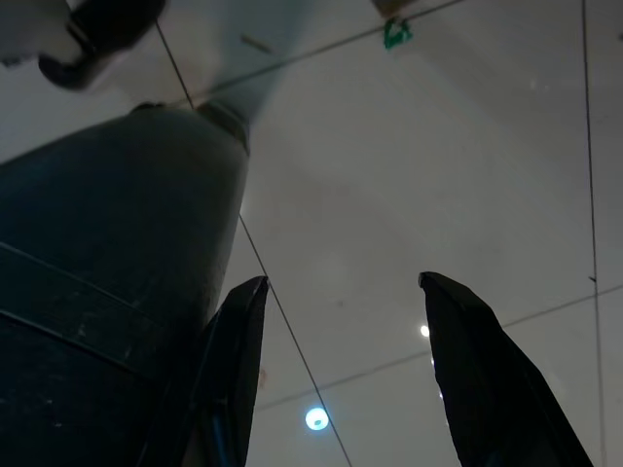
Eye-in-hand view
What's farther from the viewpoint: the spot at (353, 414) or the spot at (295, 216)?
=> spot at (353, 414)
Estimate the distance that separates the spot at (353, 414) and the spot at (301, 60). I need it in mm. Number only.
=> 705
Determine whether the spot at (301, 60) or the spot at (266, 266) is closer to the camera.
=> spot at (301, 60)
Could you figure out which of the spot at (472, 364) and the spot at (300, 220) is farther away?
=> spot at (300, 220)
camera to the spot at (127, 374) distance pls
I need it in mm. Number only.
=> 75
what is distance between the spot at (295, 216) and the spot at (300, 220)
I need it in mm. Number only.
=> 11
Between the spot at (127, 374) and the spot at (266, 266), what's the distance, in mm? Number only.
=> 633
